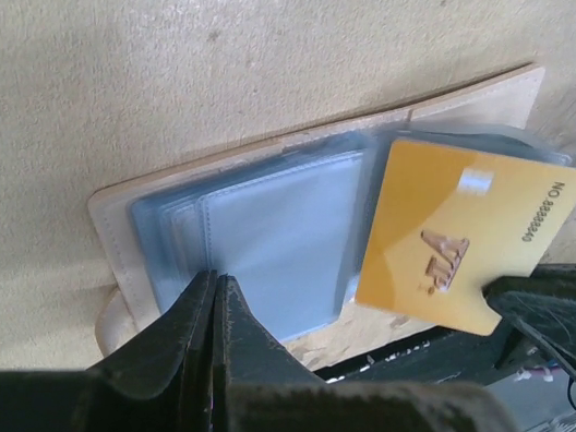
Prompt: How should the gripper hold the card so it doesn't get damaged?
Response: Pinch it gently near an edge and avoid bending it.

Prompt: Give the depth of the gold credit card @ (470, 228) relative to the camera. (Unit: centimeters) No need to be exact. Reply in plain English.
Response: Approximately 15 centimeters.

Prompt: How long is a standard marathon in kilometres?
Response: About 42.2 kilometres

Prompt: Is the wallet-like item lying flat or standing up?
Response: It is lying flat on the surface.

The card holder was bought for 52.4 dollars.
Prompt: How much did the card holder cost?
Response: The card holder cost 52.4 dollars.

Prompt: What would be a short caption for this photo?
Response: Gripper moving a card by a wallet

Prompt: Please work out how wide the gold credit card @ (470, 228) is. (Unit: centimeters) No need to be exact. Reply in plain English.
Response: Approximately 6 centimeters.

